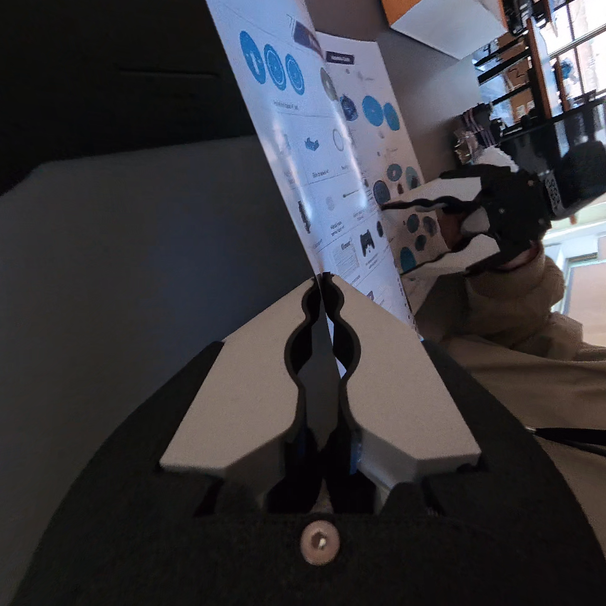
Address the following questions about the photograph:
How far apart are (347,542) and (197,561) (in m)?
0.02

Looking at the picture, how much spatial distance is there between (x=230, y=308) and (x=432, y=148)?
0.42 metres

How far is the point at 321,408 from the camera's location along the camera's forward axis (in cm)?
25.0

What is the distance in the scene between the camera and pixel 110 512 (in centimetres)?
5.9

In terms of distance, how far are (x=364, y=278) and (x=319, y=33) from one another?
275mm

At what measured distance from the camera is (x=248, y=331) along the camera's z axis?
0.331ft

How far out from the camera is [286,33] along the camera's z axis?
0.16 meters

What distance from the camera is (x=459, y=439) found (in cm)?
6.6

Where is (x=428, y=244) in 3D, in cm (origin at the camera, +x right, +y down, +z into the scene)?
(16.5, -7.4, 42.3)

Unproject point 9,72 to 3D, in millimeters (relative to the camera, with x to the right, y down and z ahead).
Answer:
(-123, -97, 155)

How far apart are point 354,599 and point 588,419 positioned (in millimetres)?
393

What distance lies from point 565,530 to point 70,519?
8.2 centimetres

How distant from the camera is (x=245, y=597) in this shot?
44 mm

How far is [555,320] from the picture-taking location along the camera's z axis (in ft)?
1.37

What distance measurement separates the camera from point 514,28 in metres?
3.50

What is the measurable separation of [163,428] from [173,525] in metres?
0.02

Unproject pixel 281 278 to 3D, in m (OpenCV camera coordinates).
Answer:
(-0.014, -0.017, 0.243)

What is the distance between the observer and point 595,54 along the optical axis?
178.60 inches
